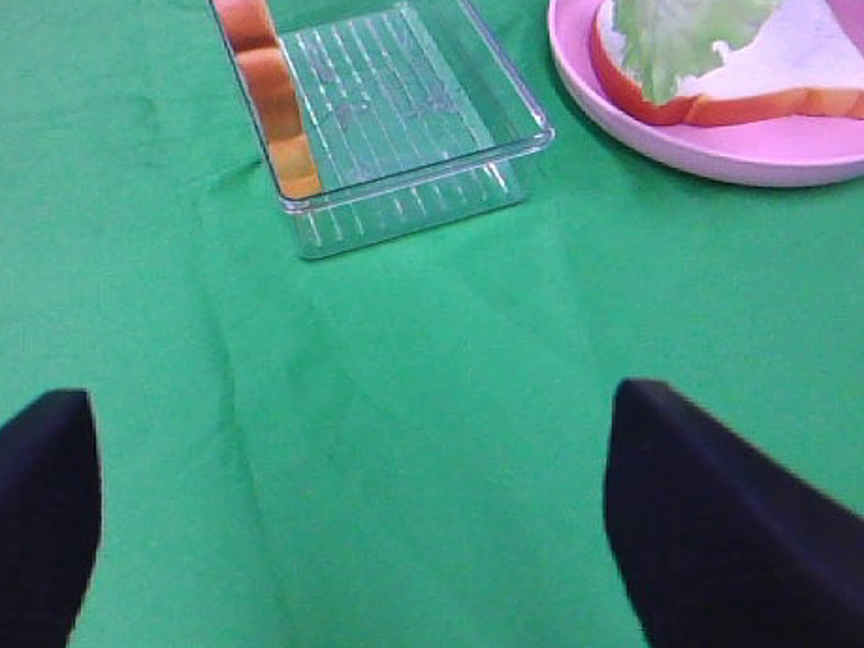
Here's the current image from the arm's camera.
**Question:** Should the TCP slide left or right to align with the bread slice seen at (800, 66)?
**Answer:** Right

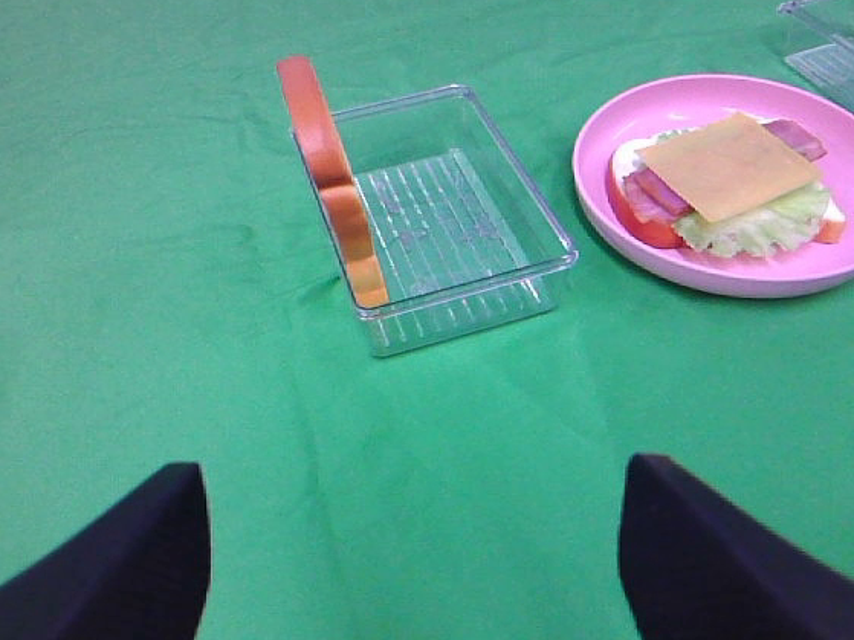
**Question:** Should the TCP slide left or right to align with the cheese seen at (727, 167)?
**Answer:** Right

